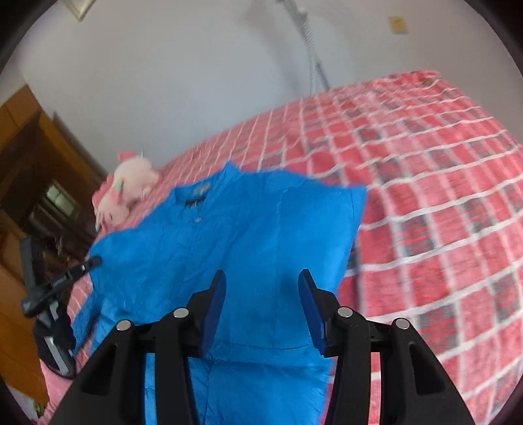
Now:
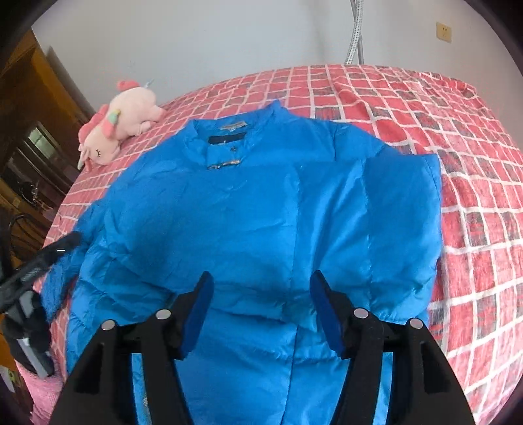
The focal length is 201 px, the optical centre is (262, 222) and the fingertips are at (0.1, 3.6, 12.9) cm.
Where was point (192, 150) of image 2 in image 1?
[173, 214]
